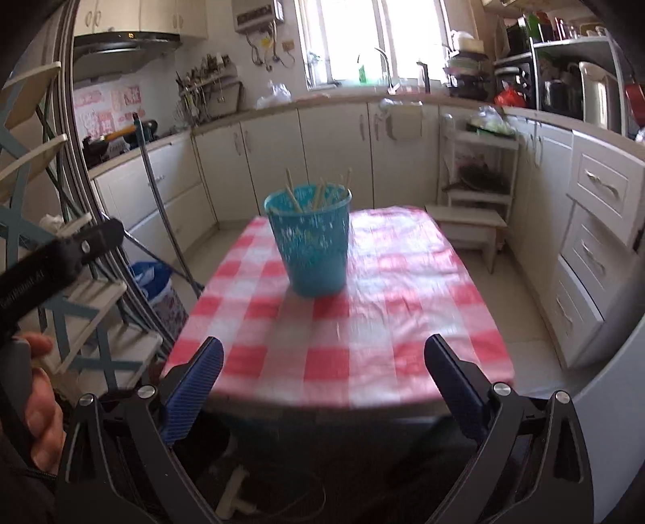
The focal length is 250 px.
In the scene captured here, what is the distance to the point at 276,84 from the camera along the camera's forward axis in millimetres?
1338

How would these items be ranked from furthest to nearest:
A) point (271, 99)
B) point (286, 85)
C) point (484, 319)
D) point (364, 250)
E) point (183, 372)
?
point (286, 85) → point (271, 99) → point (364, 250) → point (484, 319) → point (183, 372)

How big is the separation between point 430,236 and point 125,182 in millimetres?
1429

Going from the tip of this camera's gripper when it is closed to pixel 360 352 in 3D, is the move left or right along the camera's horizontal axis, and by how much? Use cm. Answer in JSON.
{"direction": "right", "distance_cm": 4.7}

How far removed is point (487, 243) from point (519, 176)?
402mm

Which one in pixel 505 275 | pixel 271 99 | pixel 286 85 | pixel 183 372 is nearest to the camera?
pixel 183 372

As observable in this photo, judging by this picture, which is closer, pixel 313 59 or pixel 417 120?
pixel 417 120

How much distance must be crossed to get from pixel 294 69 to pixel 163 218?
1640 millimetres

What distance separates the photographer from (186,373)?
0.078 meters

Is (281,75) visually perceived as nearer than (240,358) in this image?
No

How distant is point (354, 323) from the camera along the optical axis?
1.162 ft

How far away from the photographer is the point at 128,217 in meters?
1.006

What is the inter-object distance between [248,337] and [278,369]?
0.079 m

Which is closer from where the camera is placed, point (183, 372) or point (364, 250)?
point (183, 372)

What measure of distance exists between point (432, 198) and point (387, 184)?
0.291 m

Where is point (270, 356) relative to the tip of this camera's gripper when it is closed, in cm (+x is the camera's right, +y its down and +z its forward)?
(-7.5, 8.2, 19.0)

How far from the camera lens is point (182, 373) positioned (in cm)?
7.8

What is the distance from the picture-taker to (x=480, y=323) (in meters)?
0.306

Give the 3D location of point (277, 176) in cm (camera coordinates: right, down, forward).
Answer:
(-29.2, -59.4, 146.9)

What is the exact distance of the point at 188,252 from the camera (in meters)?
1.503

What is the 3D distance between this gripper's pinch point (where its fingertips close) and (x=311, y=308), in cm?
26.2

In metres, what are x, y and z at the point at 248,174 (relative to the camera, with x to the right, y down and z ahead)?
(-0.497, -0.632, 1.498)

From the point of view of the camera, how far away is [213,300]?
42.8 cm

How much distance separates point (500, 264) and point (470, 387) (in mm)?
1329

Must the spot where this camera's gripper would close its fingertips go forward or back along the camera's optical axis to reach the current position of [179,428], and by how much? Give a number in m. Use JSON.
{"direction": "back", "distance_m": 0.067}

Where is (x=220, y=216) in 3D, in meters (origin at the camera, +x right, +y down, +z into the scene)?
(-0.801, -0.418, 1.763)

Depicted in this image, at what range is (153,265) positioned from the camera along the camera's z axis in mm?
796
